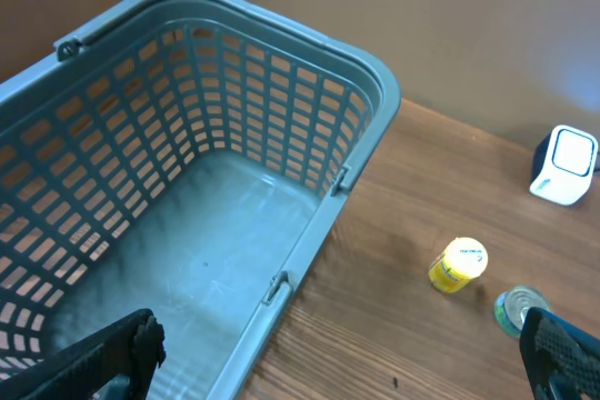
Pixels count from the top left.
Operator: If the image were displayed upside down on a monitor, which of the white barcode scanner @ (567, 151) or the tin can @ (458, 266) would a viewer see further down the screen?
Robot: The white barcode scanner.
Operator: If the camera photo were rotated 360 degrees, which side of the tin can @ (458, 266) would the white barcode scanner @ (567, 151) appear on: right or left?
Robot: Right.
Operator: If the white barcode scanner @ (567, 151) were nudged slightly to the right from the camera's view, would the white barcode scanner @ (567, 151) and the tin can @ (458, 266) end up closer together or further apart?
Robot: Further apart.
